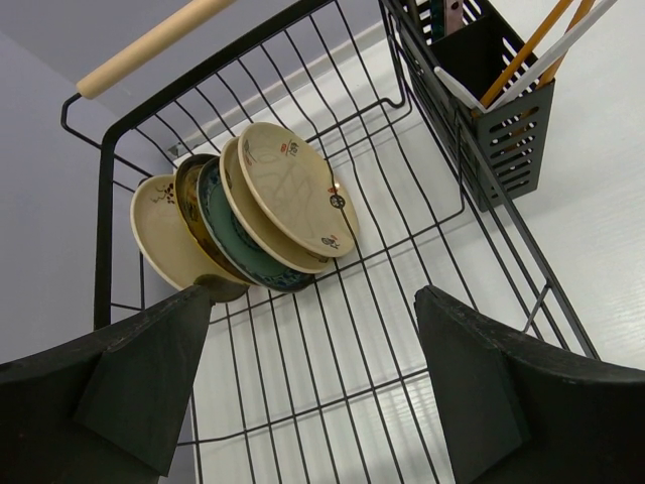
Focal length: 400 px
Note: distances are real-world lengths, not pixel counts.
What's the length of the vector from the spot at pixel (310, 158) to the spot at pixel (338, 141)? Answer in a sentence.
The spot at pixel (310, 158) and the spot at pixel (338, 141) are 62 millimetres apart.
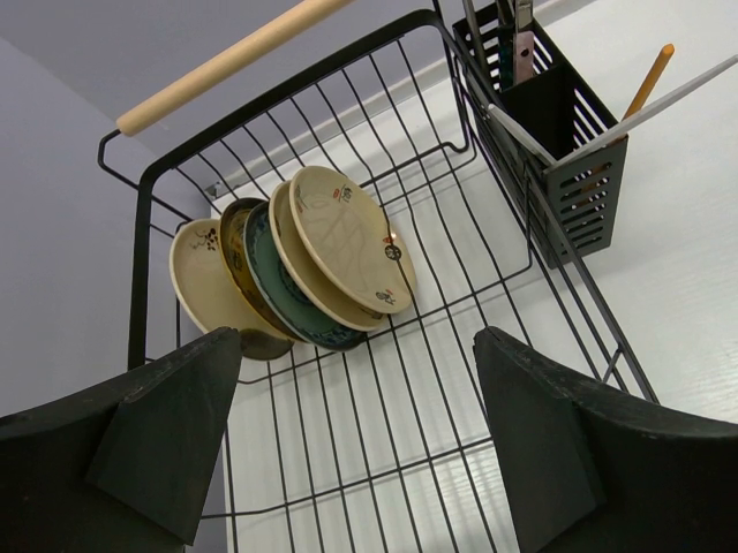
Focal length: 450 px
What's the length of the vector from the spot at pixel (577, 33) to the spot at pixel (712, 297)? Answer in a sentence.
The spot at pixel (577, 33) and the spot at pixel (712, 297) are 316 millimetres apart.
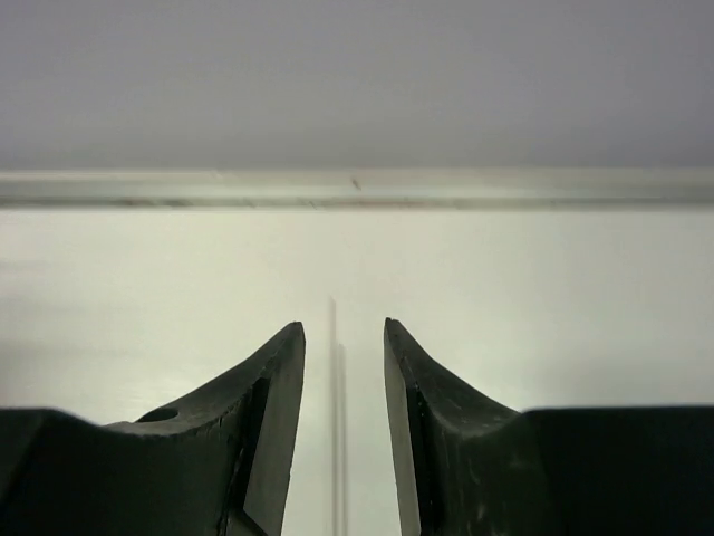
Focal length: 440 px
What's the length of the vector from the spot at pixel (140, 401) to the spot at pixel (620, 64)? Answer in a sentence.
The spot at pixel (140, 401) and the spot at pixel (620, 64) are 463 millimetres apart.
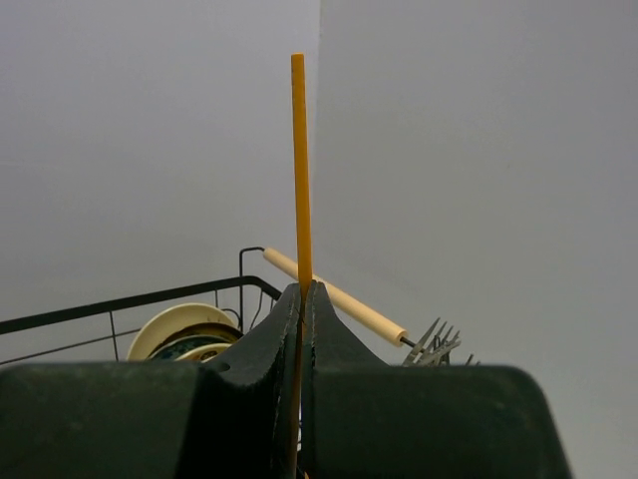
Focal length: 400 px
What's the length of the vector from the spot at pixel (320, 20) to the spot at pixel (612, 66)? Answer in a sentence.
The spot at pixel (320, 20) and the spot at pixel (612, 66) are 428 millimetres apart.
